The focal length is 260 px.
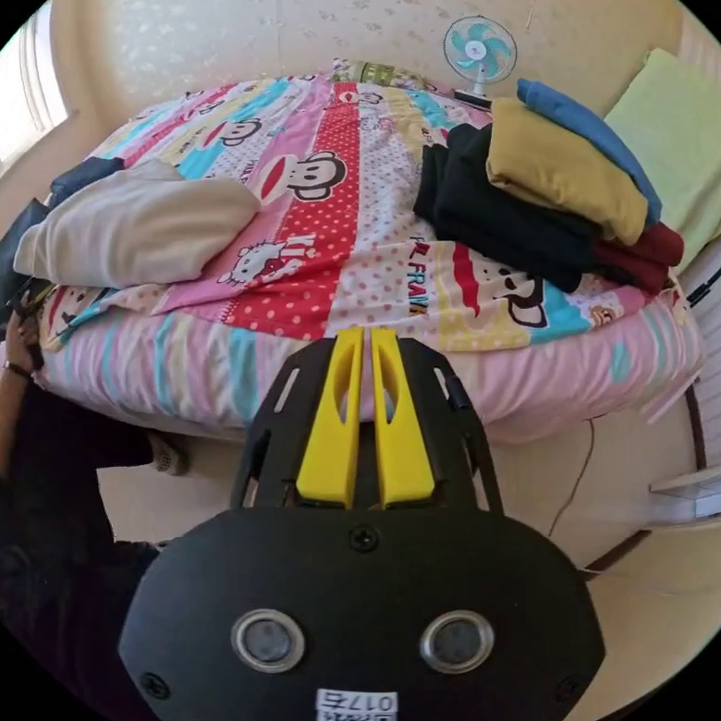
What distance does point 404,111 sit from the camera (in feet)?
2.41

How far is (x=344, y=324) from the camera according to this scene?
0.973ft

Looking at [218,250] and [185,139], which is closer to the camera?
[218,250]

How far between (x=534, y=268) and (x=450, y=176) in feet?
0.69

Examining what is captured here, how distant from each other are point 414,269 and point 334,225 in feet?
0.51

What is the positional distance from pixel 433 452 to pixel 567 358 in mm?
386

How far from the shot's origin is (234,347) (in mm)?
284

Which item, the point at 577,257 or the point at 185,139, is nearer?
the point at 577,257

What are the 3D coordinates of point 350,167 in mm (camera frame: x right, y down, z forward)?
(-23, -431, 483)

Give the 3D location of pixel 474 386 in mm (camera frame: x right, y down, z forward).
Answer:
(145, 35, 310)

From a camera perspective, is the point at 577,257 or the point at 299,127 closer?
the point at 577,257

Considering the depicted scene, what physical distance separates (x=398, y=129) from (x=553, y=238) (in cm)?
64.3

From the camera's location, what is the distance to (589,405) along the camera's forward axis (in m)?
0.35

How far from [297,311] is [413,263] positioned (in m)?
0.18

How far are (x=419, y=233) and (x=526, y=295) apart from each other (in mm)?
206

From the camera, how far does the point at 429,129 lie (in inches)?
25.58

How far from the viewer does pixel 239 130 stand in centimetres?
57.4

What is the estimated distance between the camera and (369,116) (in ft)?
2.10

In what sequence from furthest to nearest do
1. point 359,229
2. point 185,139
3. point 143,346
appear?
point 185,139, point 359,229, point 143,346

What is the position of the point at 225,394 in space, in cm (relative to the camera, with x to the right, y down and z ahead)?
(-16.0, 4.2, 28.2)

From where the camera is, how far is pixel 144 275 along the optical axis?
305 millimetres

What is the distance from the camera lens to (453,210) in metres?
0.33

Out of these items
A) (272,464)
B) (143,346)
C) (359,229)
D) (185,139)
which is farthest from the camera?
(185,139)
